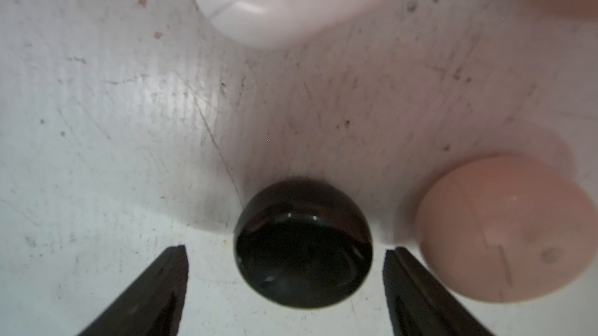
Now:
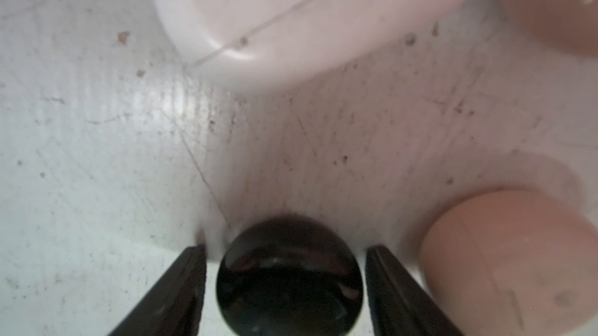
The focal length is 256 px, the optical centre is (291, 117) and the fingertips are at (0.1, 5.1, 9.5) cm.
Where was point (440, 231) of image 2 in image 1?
[436, 195]
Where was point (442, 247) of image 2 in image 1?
[438, 211]
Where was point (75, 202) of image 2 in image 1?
[92, 162]
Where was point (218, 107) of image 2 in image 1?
[229, 69]
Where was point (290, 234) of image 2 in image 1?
[303, 191]
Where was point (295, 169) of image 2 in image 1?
[300, 133]
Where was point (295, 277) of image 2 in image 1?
[309, 232]
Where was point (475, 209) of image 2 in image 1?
[470, 173]
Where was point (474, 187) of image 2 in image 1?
[470, 154]
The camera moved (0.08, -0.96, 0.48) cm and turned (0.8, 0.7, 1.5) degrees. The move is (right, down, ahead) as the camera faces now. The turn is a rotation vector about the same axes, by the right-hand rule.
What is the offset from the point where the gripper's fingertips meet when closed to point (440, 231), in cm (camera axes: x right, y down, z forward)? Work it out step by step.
Same point in image 1: (436, 195)
Lens distortion: small
Corrected for the turn = (436, 195) rotated by (-0.8, -0.7, -1.5) degrees = (435, 195)
Parallax in y = 195 - 231 = -36 px
Pixels from centre = 195 - 117 = 78 px
Depth = (focal length * move down - pixels from centre * move ahead) / parallax = (256 * (-0.96) - 78 * 0.48) / (-36) = (-245.76 - 37.44) / (-36) = -283.2 / (-36) = 7.9 cm
Right of the camera ≈ 4.6 cm
Down from the camera ≈ 3.3 cm
Offset = (right, down, depth) - fingertips = (4.6, 3.3, 7.9) - (0.1, 5.1, 9.5) = (4.5, -1.8, -1.6) cm
Between the fingers? no
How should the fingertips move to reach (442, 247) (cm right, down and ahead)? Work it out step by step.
Same point in image 1: (438, 211)
Lens distortion: small
Corrected for the turn = (438, 211) rotated by (-0.8, -0.7, -1.5) degrees = (437, 211)
Parallax in y = 211 - 247 = -36 px
Pixels from centre = 211 - 117 = 94 px
Depth = (focal length * move down - pixels from centre * move ahead) / parallax = (256 * (-0.96) - 94 * 0.48) / (-36) = (-245.76 - 45.12) / (-36) = -290.88 / (-36) = 8.1 cm
Right of the camera ≈ 4.8 cm
Down from the camera ≈ 3.9 cm
Offset = (right, down, depth) - fingertips = (4.8, 3.9, 8.1) - (0.1, 5.1, 9.5) = (4.7, -1.2, -1.4) cm
Between the fingers? maybe
